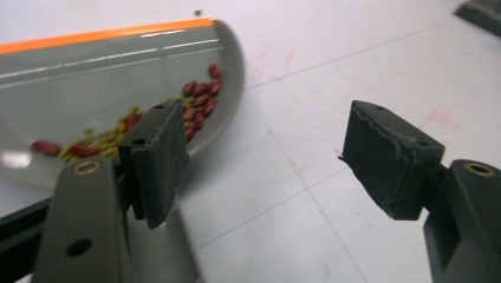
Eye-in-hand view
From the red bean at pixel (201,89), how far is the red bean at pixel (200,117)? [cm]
2.6 cm

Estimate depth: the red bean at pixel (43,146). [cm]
15.8 cm

